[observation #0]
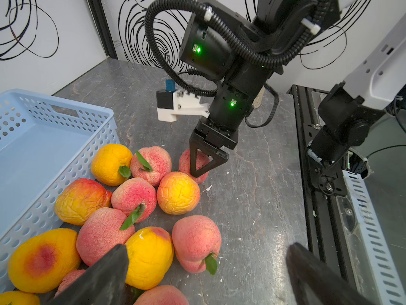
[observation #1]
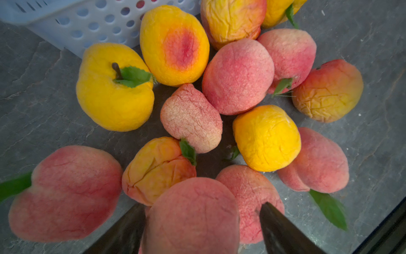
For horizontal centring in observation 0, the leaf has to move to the right.
